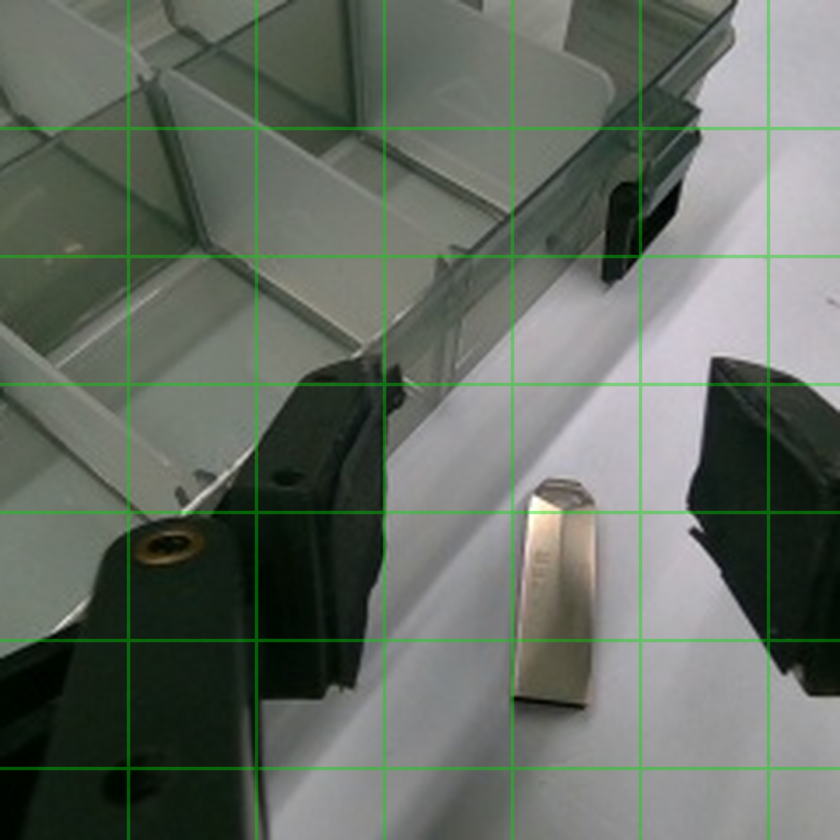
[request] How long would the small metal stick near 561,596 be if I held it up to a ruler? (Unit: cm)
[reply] ~3.7 centimetres
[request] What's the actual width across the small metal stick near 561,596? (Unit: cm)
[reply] ~1.2 centimetres
